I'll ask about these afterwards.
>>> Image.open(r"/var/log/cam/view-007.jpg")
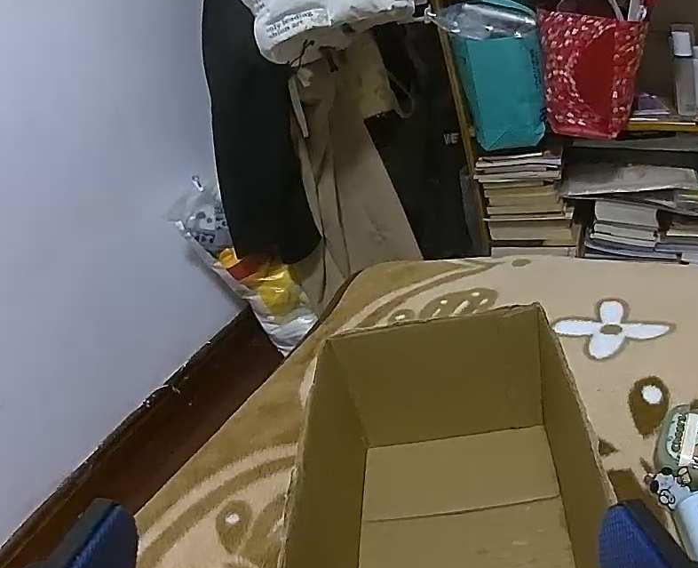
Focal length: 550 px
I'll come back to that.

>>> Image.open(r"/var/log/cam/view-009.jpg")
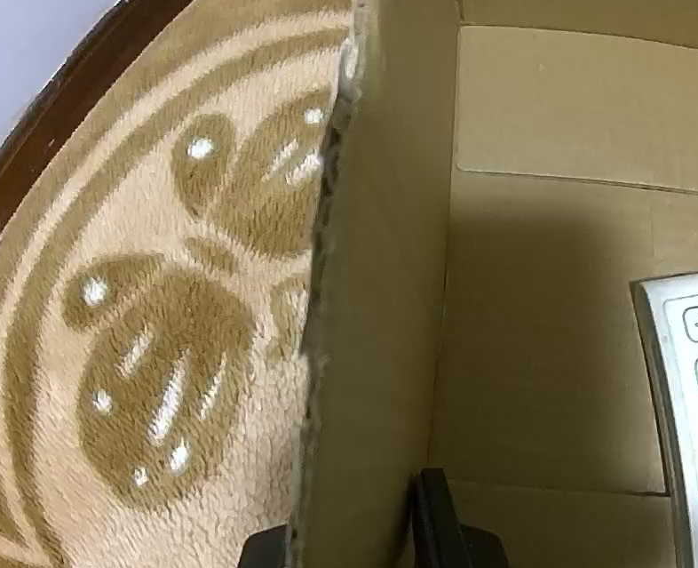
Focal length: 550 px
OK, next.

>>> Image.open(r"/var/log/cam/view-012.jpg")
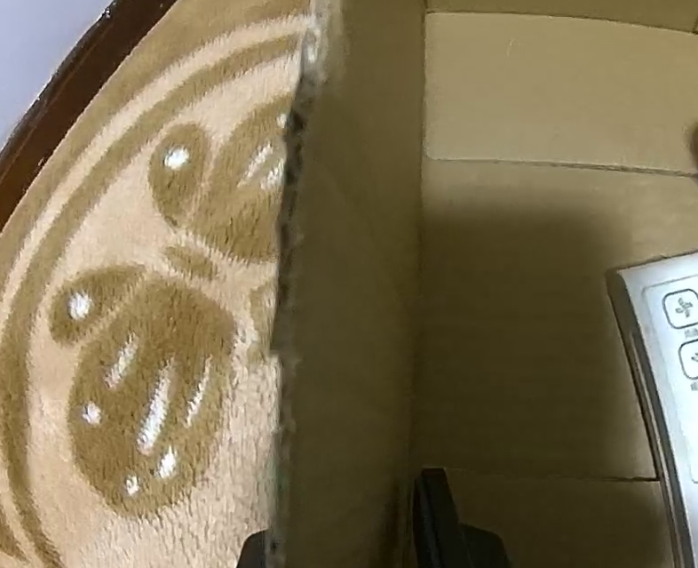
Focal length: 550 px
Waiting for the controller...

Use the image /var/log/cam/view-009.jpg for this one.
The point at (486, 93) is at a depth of 187 mm.
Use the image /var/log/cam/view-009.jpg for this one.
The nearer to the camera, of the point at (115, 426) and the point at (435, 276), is the point at (435, 276).
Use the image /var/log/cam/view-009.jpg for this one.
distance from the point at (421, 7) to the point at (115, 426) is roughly 183 mm
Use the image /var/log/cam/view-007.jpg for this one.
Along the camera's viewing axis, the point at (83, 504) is 1069 mm out.
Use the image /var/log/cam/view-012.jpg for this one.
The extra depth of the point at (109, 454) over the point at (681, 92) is 27 mm.
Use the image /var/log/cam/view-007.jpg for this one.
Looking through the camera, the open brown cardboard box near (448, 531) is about 329 mm away.
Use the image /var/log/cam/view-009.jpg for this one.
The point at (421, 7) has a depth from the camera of 110 mm.
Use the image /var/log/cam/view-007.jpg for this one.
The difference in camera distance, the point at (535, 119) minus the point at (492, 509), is 724 mm.
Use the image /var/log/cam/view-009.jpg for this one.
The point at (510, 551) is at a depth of 139 mm.
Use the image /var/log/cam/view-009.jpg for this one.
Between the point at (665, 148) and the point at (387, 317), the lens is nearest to the point at (387, 317).
